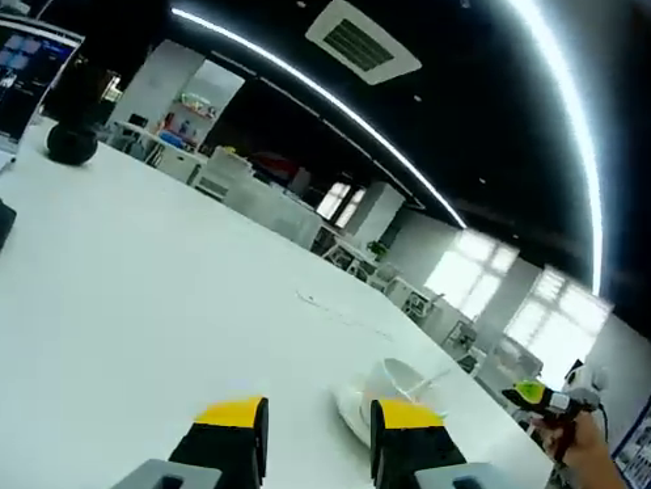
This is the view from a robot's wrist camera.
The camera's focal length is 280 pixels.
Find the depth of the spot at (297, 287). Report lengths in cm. about 60.0 centimeters
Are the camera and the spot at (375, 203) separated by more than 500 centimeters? yes
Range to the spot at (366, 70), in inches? about 95.3 inches
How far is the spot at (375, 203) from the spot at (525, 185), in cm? about 385.5 centimeters
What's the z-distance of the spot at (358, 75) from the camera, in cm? about 262.4 centimeters
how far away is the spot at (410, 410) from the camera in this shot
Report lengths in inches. about 3.3 inches
